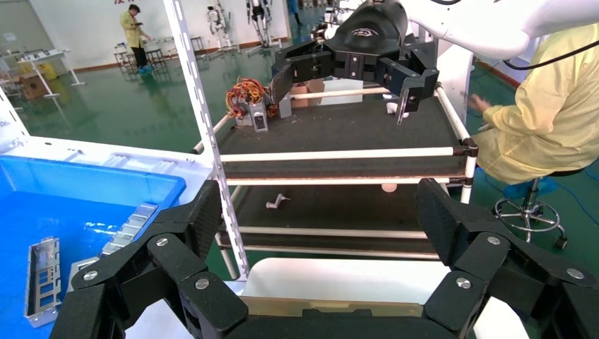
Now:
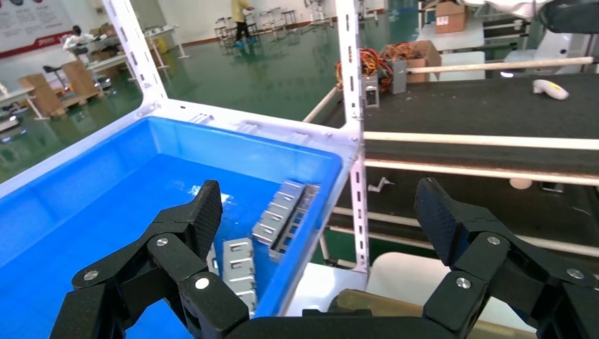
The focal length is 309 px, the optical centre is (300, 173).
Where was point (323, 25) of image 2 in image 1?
[231, 52]
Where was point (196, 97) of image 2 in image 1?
[97, 126]
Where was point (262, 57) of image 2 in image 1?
[169, 83]
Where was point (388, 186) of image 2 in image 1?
[285, 201]
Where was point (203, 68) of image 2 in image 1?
[102, 96]
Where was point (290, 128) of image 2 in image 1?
[157, 157]
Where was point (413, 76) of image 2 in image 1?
[297, 102]
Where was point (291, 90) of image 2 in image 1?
hidden
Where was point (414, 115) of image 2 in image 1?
[296, 136]
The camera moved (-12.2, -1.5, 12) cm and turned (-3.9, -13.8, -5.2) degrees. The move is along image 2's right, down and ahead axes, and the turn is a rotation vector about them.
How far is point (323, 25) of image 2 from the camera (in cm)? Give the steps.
In image 1: (231, 52)
Lens distortion: small
Without the rotation = (231, 52) rotated by (3.9, 13.8, 5.2) degrees = (318, 27)
Disparity in x = 318 - 323 = -5 px, too small to triangulate
Depth by eye ≈ 649.1 cm
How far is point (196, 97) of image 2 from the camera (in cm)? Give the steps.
In image 1: (97, 126)
Lens distortion: small
Without the rotation = (97, 126) rotated by (3.9, 13.8, 5.2) degrees = (194, 97)
Disparity in x = 194 - 196 = -2 px, too small to triangulate
Depth by eye ≈ 413.5 cm
